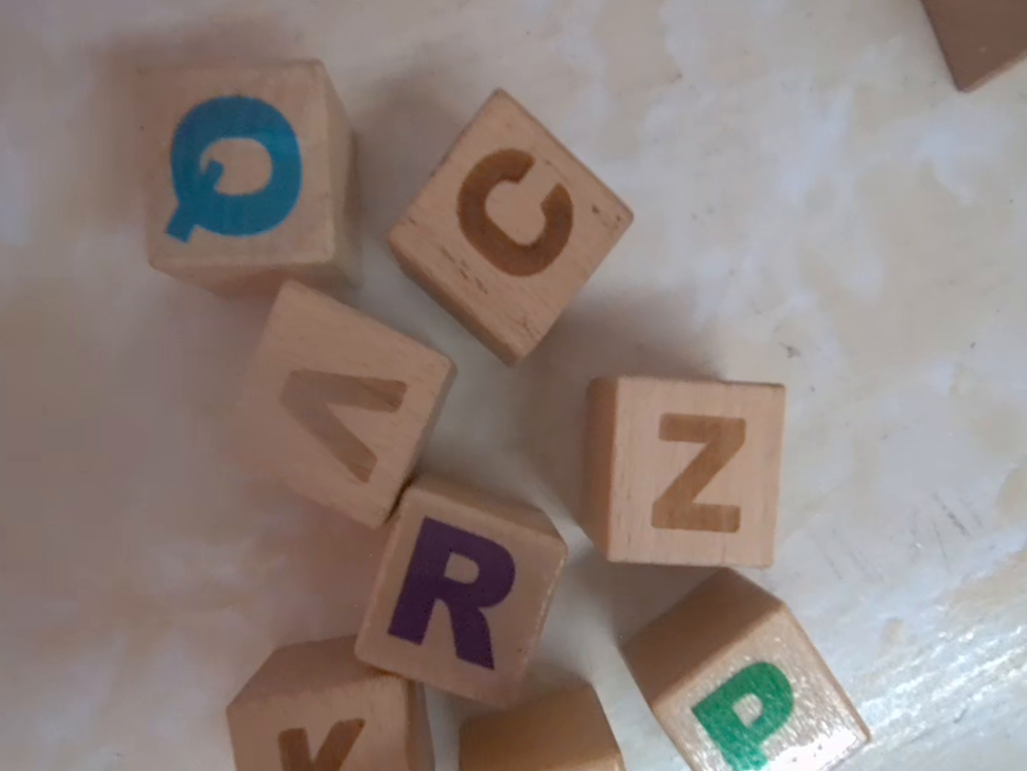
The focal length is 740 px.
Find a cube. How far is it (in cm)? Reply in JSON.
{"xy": [743, 692], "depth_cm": 12.8}
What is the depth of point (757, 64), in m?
0.148
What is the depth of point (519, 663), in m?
0.126
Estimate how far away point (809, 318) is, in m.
0.153
